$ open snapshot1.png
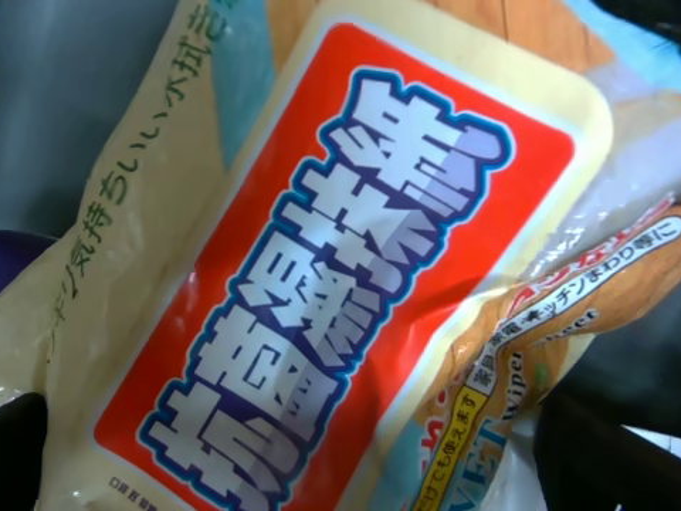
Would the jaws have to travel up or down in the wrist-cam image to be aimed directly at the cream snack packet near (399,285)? up
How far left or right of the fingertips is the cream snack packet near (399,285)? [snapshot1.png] 1.9 cm to the right
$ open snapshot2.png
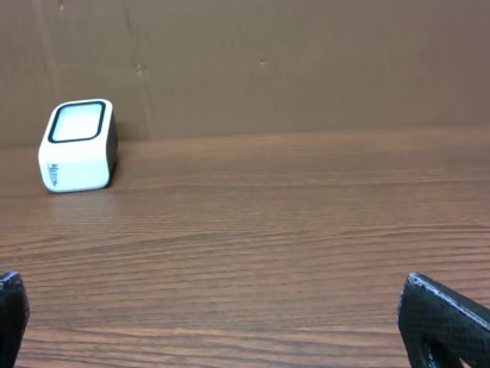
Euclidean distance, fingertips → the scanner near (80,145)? ~44.0 cm
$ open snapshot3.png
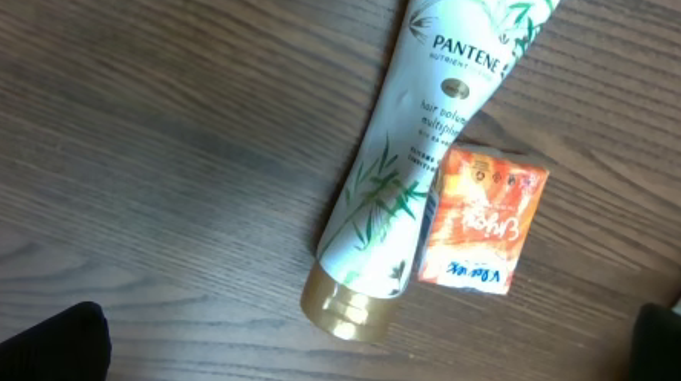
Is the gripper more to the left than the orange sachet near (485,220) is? yep
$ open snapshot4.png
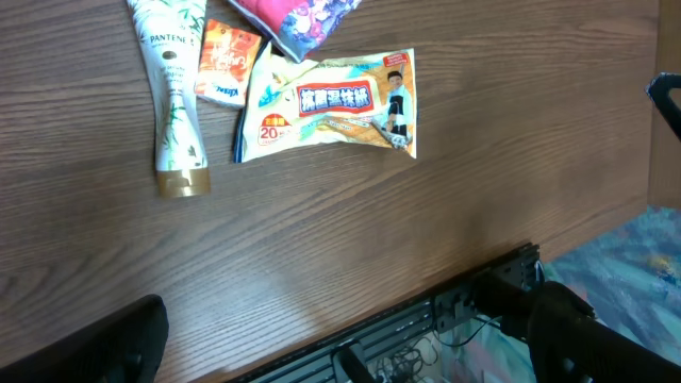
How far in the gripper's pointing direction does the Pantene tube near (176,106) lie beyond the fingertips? ~23.9 cm
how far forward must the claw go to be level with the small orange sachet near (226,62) ~29.5 cm
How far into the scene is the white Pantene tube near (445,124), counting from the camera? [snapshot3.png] ~21.3 cm
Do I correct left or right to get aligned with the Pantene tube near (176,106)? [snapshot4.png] left
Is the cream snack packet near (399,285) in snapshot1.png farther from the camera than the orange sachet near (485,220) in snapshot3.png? nope
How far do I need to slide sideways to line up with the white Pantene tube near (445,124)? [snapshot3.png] 3.7 cm to the right
